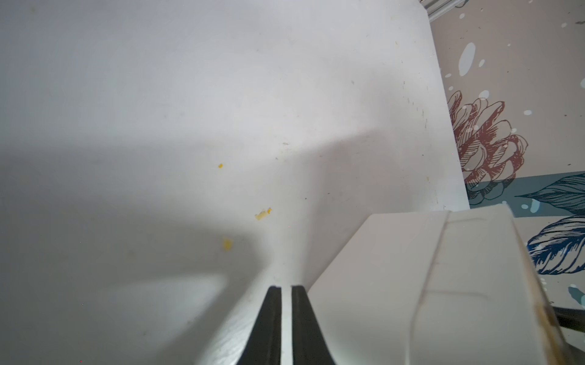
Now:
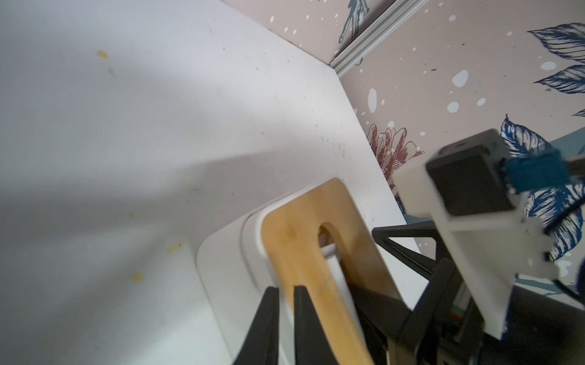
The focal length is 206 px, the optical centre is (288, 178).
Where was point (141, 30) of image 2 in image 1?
out of view
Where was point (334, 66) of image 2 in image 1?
[427, 5]
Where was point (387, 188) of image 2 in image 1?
[459, 172]
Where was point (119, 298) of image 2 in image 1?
[209, 267]
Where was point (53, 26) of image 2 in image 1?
out of view
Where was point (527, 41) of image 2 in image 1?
out of view
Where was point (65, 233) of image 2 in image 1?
[152, 179]
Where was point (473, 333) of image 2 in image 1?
moved
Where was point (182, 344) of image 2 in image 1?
hidden
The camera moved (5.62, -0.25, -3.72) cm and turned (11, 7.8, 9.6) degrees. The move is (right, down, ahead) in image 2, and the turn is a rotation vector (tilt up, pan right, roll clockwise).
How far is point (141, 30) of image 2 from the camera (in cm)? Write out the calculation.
Same point in image 1: out of view, so can't triangulate
Estimated depth ≈ 19.4 cm
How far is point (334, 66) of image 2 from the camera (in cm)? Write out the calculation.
Same point in image 1: (427, 5)
Lens distortion: small, but non-square pixels can throw off triangulation
Estimated depth ≈ 66.2 cm
